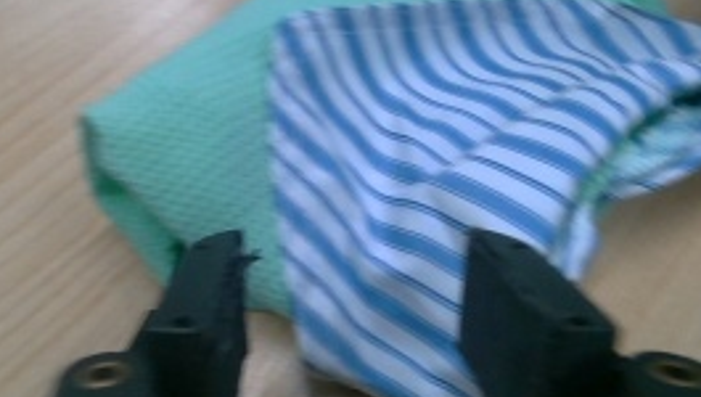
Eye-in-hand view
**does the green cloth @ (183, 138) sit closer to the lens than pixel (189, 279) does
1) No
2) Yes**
1) No

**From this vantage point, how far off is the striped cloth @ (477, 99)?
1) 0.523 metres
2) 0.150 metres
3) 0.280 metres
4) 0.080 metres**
2) 0.150 metres

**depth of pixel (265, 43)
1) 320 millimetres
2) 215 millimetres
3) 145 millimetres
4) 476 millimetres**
3) 145 millimetres

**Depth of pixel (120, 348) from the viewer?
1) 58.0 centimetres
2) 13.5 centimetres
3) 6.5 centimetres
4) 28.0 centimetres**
2) 13.5 centimetres

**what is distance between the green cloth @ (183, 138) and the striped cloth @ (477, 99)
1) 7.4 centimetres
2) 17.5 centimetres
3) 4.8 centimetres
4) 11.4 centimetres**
1) 7.4 centimetres

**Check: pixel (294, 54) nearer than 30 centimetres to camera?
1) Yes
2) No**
1) Yes

